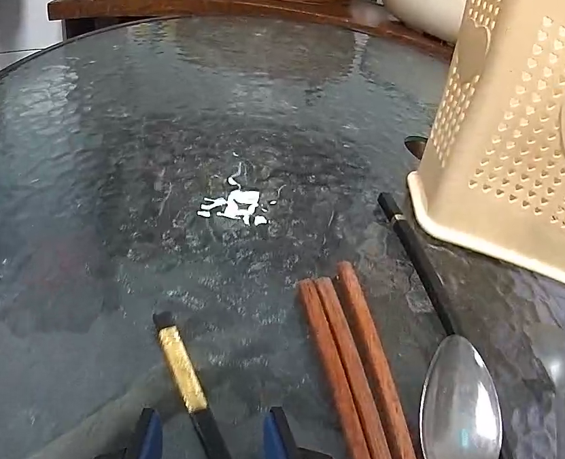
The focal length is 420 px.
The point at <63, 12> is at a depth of 60.6 cm.
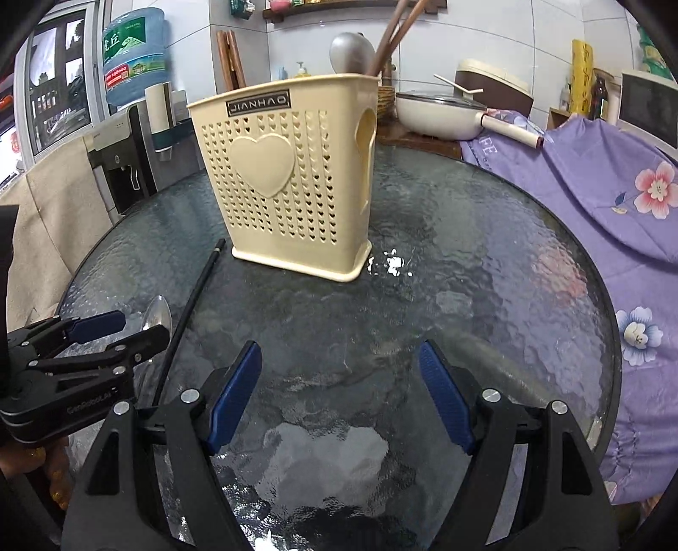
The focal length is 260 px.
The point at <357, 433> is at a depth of 12.5 cm.
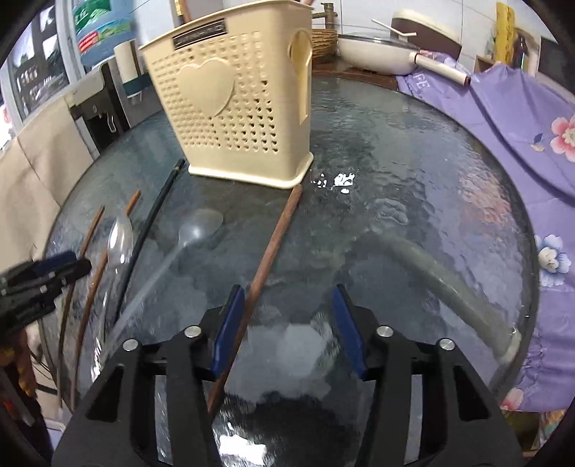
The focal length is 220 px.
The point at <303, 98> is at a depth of 15.1 cm.
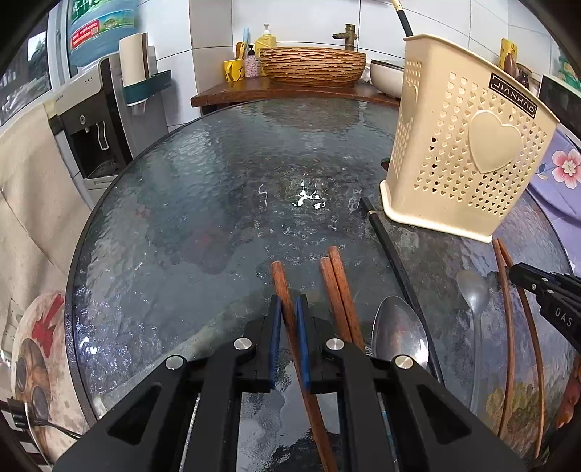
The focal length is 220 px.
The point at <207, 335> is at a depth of 11.9 cm.
